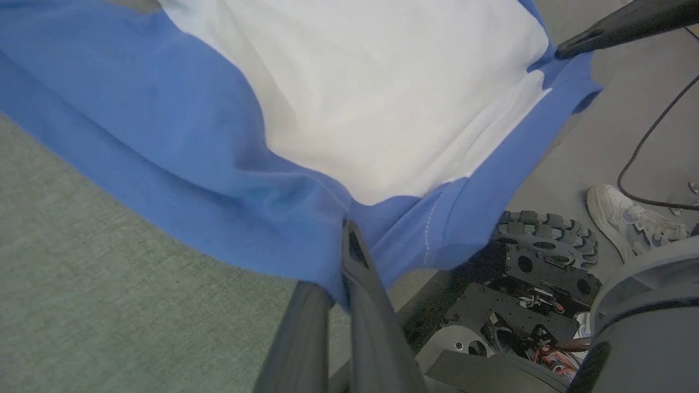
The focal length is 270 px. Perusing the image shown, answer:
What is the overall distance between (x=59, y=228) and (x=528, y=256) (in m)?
0.481

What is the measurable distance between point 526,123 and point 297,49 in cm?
15.0

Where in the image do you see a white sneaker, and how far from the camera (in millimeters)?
[628,221], 568 millimeters

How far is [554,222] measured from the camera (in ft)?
1.205

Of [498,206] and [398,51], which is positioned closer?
[498,206]

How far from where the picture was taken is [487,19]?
20.1 centimetres

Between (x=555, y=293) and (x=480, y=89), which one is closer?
(x=480, y=89)

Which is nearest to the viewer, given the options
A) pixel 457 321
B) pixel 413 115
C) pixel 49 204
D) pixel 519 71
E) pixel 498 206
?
pixel 49 204

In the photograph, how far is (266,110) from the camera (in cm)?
14.2

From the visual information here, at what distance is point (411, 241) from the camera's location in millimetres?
131

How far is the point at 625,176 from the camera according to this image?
657mm

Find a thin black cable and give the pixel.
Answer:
[634, 158]

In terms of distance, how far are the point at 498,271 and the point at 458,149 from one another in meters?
0.308

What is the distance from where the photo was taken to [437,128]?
17.3 cm

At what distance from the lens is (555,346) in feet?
1.227

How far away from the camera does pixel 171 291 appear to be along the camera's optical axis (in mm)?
116

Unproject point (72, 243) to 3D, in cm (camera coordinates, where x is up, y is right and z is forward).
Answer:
(-2.2, -11.2, 10.4)

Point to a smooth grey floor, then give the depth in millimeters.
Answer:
(600,163), 656 millimeters

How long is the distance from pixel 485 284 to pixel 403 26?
1.250 ft

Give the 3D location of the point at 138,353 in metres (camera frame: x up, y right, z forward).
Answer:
(-0.067, -0.086, 0.106)
